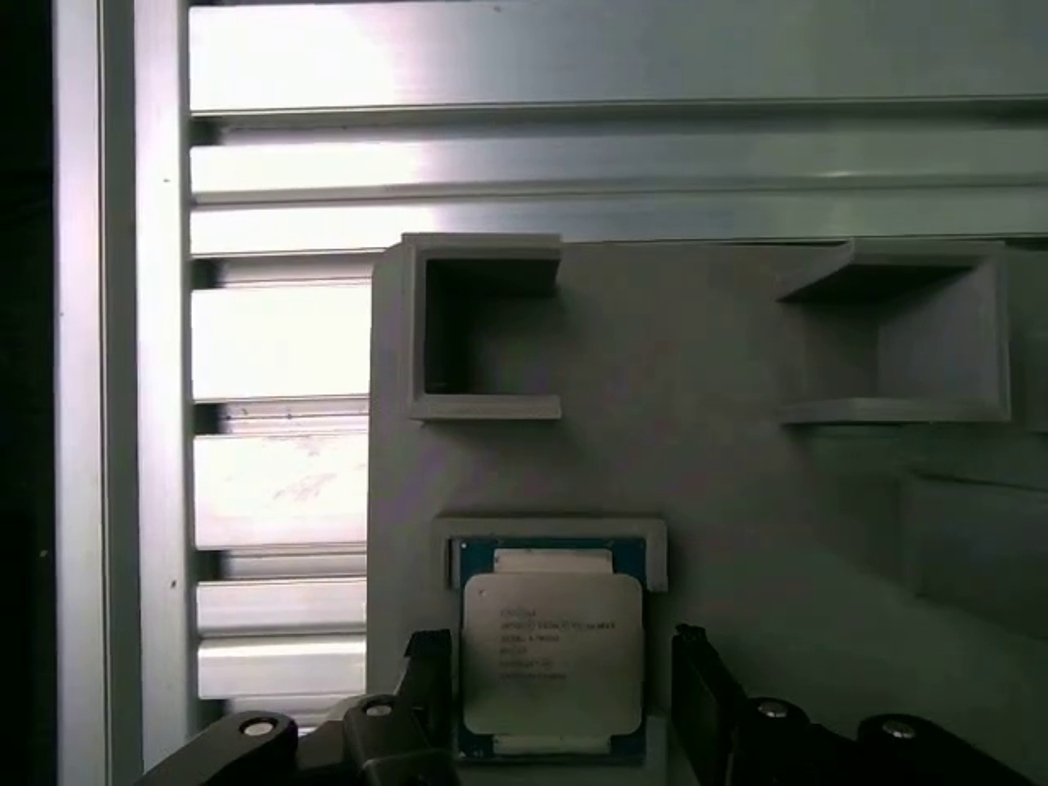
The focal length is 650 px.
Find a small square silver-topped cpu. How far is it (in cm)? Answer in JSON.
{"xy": [551, 639], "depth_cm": 15.4}
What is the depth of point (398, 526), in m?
0.170
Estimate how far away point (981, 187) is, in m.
0.183
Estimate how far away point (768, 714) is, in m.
0.114
